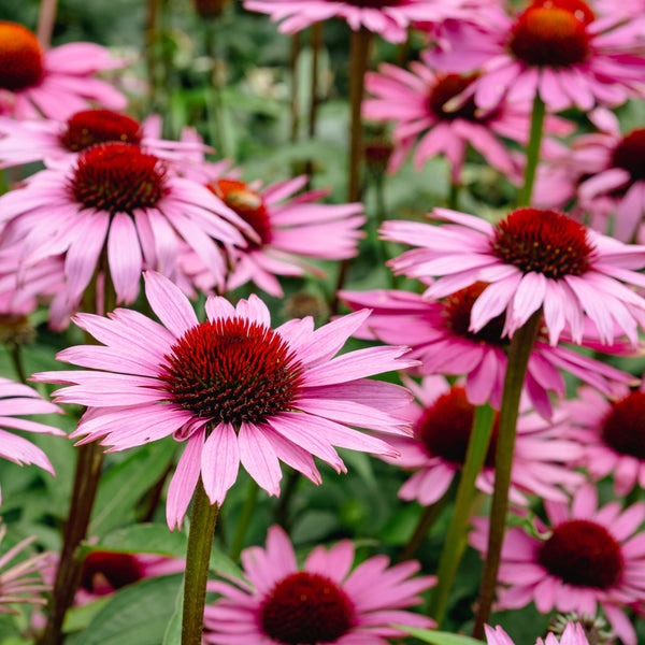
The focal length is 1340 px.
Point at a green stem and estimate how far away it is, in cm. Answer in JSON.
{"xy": [505, 463], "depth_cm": 39.1}
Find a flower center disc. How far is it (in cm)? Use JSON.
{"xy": [231, 372], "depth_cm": 34.2}
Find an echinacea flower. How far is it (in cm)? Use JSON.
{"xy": [230, 389], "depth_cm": 34.0}
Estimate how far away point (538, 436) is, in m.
0.490
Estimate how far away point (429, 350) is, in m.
0.413
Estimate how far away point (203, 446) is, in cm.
32.3
